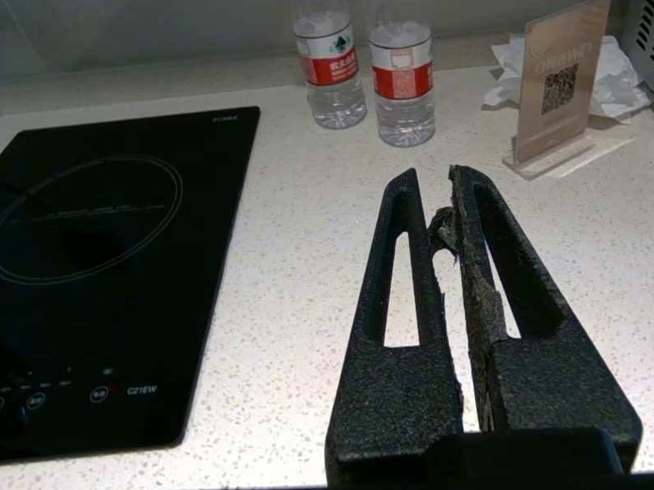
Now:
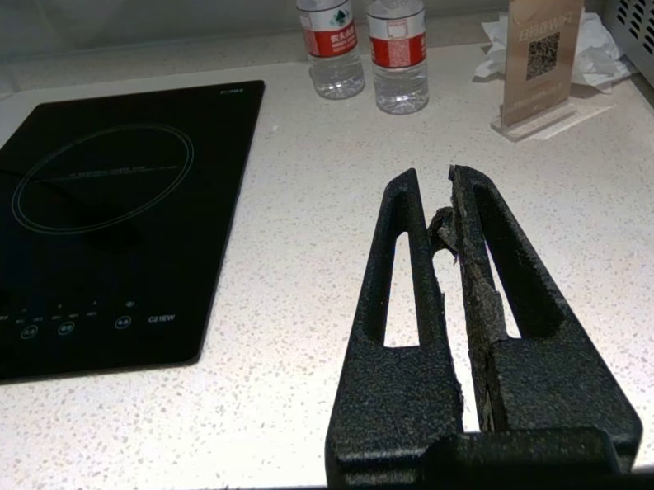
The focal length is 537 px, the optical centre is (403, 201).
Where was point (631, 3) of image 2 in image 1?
[653, 28]
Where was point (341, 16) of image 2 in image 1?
[341, 42]
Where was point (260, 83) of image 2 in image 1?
[255, 110]
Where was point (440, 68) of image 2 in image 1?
[447, 95]
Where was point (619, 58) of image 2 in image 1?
[638, 85]
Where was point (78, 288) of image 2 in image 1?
[52, 351]
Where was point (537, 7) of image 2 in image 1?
[555, 38]
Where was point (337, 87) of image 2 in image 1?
[337, 115]
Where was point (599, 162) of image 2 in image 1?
[621, 205]
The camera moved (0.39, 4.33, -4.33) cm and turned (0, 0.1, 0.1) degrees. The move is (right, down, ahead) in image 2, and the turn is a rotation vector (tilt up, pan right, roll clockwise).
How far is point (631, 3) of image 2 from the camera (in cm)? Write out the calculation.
Same point in image 1: (653, 28)
Lens distortion: small
Corrected for the turn = (653, 28) rotated by (0, -0.1, -0.1) degrees = (652, 28)
Disparity in y = 28 - 3 = 25 px
Pixels from centre = 28 - 201 = -173 px
Depth = (focal length * move down - pixels from centre * move ahead) / disparity = (537 * 4.33 - (-173) * (-4.33)) / 25 = (2325.21 - 749.09) / 25 = 1576.12 / 25 = 63.0 cm
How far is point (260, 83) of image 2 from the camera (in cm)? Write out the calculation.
Same point in image 1: (255, 110)
Lens distortion: small
Corrected for the turn = (255, 110) rotated by (0, -0.1, -0.1) degrees = (254, 110)
Disparity in y = 110 - 83 = 27 px
Pixels from centre = 110 - 201 = -91 px
Depth = (focal length * move down - pixels from centre * move ahead) / disparity = (537 * 4.33 - (-91) * (-4.33)) / 27 = (2325.21 - 394.03) / 27 = 1931.18 / 27 = 71.5 cm
